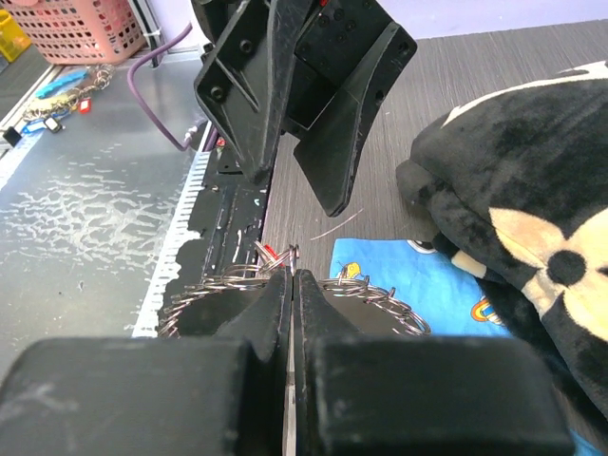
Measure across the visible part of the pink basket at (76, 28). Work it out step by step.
True span ≈ 24.3 cm
Edges: (25, 32), (142, 32)
Apparent span = 142 - 25 = 117 px
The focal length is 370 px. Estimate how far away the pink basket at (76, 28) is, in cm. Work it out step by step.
Depth = focal length × true span / apparent span = 370 × 24.3 / 117 = 76.8 cm
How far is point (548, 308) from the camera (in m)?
0.279
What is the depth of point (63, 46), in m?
0.804
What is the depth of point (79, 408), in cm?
3.1
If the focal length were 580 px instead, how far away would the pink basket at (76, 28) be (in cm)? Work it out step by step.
Depth = focal length × true span / apparent span = 580 × 24.3 / 117 = 120.5 cm
